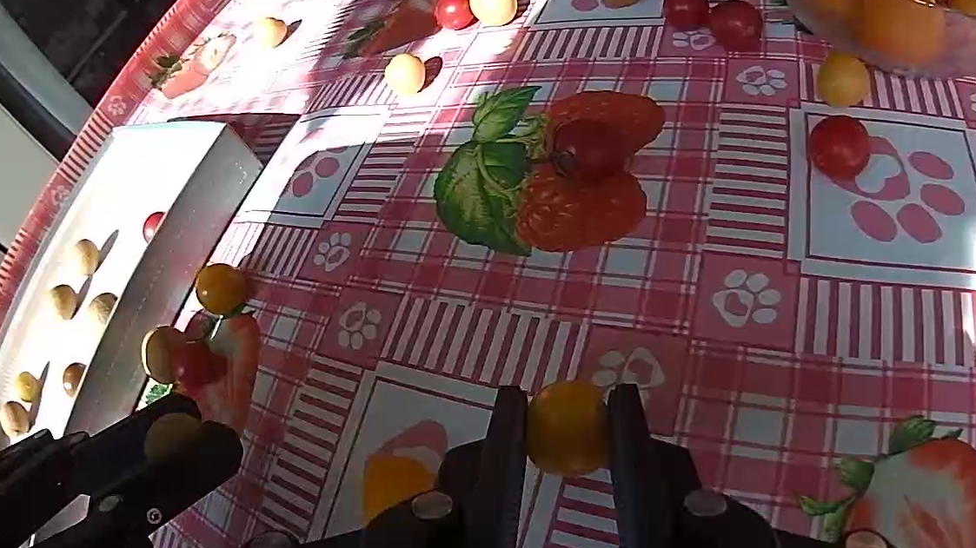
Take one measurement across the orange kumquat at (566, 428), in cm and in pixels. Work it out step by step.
Physical size ~ 2.3 cm
Edges: (565, 381), (568, 476)
Size in pixels = sqrt((568 - 565)**2 + (476 - 381)**2) = 95 px
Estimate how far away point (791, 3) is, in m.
0.178
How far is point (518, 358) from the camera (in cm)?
15.5
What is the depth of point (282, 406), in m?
0.169
